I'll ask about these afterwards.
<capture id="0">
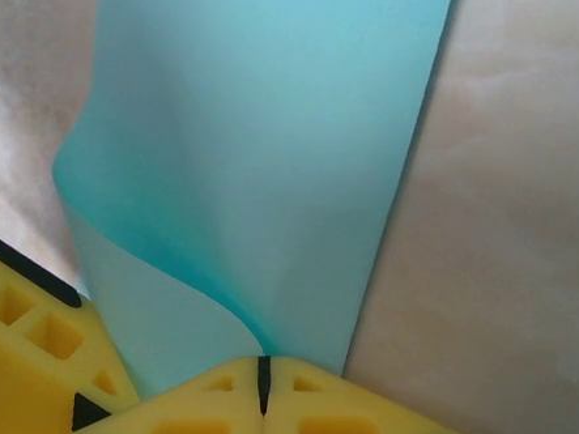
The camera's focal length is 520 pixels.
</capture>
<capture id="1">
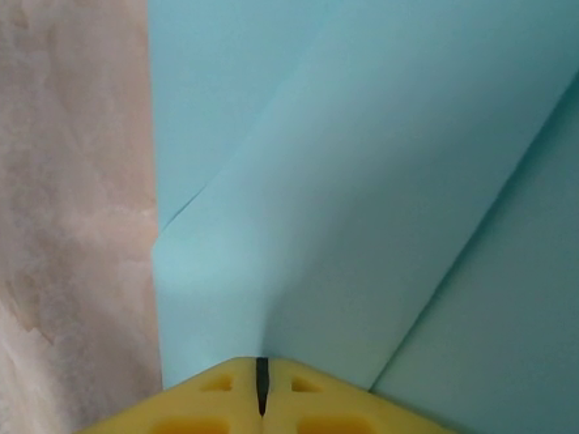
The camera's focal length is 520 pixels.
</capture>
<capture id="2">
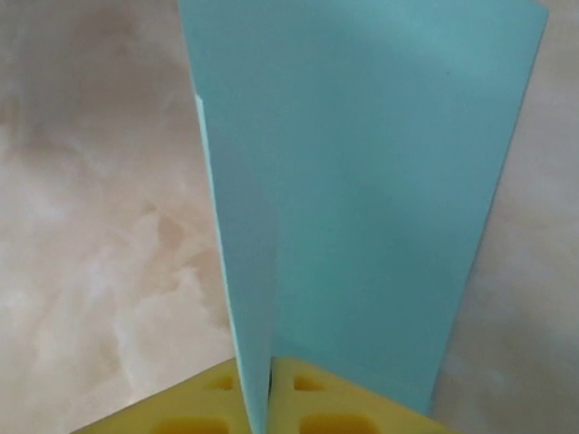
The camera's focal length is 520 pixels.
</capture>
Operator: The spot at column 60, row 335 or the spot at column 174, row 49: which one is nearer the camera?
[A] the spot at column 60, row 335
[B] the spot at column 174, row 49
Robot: A
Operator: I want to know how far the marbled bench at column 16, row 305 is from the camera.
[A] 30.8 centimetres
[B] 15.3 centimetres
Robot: B
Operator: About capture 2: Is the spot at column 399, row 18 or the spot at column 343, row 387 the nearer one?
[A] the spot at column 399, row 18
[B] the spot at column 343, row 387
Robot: B
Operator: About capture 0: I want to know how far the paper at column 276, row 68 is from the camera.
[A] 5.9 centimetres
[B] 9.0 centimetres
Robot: B
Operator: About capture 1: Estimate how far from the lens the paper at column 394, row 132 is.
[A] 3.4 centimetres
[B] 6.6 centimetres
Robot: B
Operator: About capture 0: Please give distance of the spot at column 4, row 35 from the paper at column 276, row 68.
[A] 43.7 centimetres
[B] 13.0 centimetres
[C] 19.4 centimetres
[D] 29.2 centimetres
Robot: B
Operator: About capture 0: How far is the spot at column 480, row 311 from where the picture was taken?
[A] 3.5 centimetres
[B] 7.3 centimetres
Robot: B
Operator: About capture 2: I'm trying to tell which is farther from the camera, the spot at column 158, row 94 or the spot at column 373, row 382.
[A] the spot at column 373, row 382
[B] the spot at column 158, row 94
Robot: B
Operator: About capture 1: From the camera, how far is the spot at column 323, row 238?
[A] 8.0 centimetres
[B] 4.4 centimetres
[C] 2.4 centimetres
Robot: A
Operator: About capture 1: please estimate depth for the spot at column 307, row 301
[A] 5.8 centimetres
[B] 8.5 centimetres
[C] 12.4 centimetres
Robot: B
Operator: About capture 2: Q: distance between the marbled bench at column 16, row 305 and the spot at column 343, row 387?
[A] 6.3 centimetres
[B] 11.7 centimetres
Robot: B
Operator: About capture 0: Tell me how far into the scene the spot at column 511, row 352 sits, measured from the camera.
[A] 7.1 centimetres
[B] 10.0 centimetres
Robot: A
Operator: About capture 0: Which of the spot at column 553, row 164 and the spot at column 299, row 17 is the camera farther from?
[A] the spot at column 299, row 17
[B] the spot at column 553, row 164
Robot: A
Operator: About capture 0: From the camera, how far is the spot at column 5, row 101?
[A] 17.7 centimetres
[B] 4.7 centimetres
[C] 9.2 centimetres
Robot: A
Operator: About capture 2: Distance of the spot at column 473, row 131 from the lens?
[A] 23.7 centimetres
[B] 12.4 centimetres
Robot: B
